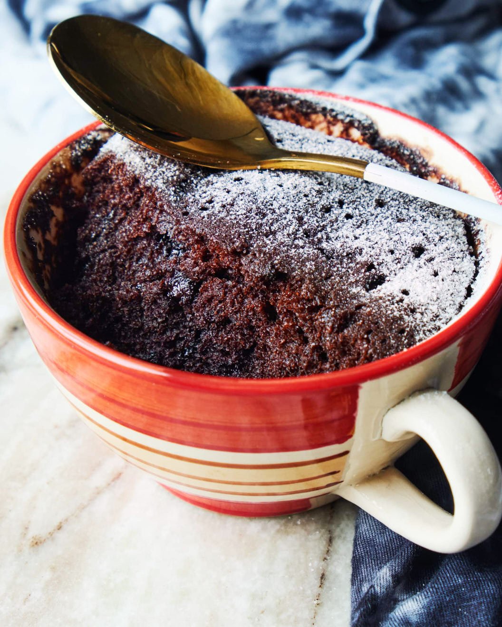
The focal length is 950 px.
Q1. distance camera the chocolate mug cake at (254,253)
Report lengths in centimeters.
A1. 19.5 cm.

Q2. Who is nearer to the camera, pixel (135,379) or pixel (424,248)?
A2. Pixel (135,379).

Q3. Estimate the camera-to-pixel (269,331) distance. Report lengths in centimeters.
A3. 19.4 cm.

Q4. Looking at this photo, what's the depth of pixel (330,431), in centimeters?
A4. 17.5 cm.

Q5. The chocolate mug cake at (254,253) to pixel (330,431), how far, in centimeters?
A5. 4.2 cm.

